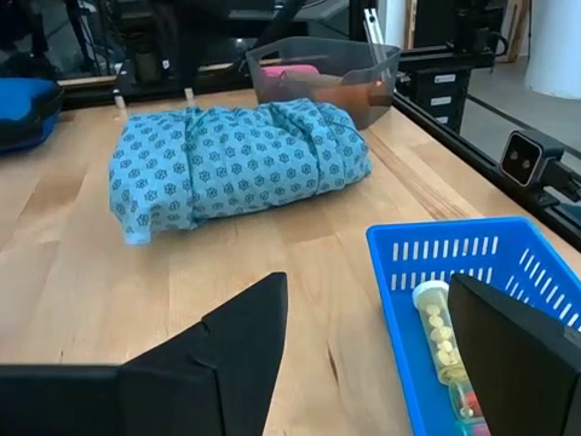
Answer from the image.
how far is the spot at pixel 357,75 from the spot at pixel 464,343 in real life ~500 millimetres
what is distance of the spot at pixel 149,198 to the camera ~333 millimetres
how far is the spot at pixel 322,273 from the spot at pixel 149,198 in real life ~157 millimetres
